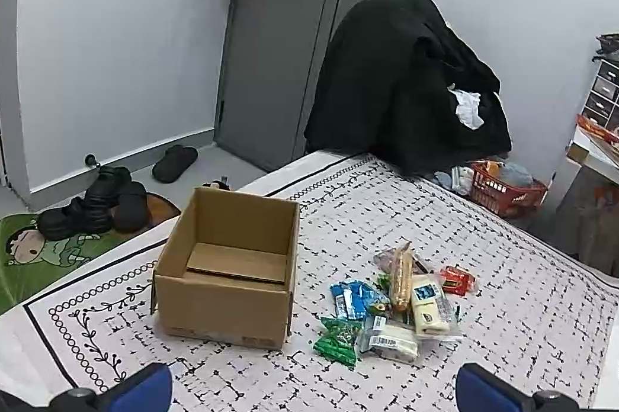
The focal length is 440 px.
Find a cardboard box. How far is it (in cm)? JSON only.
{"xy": [225, 271], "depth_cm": 60.8}
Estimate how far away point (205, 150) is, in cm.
190.6
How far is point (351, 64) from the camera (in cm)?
88.4
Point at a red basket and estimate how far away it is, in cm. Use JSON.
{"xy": [508, 202], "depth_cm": 88.6}
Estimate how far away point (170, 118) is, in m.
1.675
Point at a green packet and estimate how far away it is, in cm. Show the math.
Pixel: (337, 343)
Edge pixels: (333, 360), (340, 319)
Size in pixels = √((340 − 333)² + (360 − 319)²) = 42 px
Actual size ≈ 5.1 cm
Distance from the camera = focal length × actual size ÷ size in pixels = 440 × 5.1 ÷ 42 = 53.4 cm
